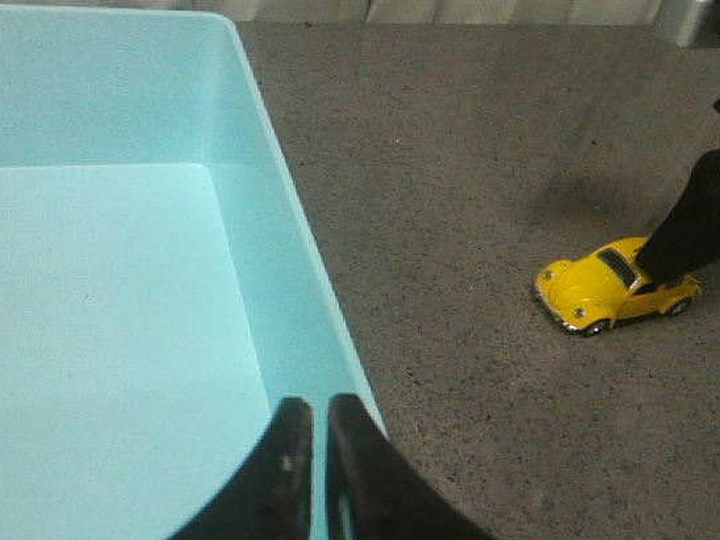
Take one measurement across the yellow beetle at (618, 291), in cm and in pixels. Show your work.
Physical size ≈ 4.7 cm
Edges: (606, 244), (625, 318)
Apparent size = √((625 − 606)² + (318 − 244)²) = 76 px
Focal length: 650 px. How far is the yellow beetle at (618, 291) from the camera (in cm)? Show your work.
Distance = focal length × physical size ÷ apparent size = 650 × 4.7 ÷ 76 = 40.2 cm
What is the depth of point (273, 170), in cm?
29.0
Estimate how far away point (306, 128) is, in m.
0.49
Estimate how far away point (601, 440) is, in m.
0.34
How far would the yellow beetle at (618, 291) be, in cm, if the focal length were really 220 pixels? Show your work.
Distance = focal length × physical size ÷ apparent size = 220 × 4.7 ÷ 76 = 13.6 cm
